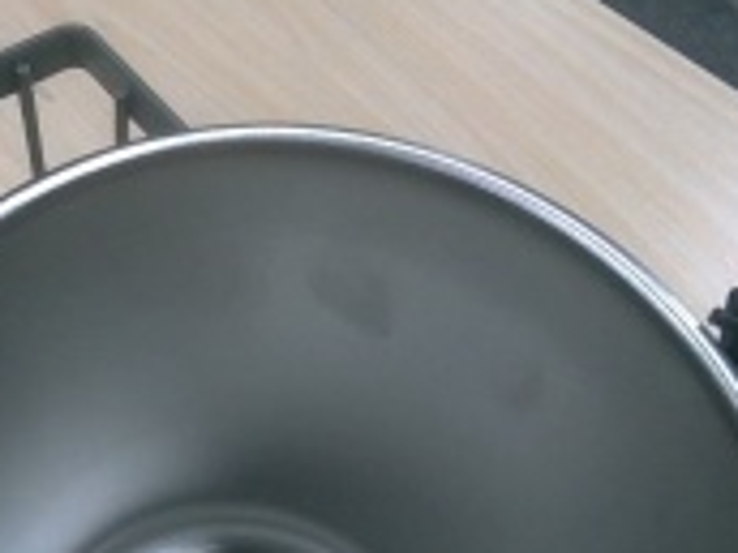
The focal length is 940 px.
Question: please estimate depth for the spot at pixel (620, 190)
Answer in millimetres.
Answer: About 327 mm.

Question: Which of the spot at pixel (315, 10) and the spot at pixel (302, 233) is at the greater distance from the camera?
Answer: The spot at pixel (315, 10).

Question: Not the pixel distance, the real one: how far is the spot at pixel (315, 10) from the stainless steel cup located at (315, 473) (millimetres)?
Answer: About 282 mm.

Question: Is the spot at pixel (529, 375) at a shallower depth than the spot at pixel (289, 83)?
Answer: Yes.

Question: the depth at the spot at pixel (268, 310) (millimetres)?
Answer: About 96 mm.

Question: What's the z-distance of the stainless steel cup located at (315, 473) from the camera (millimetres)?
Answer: About 106 mm.

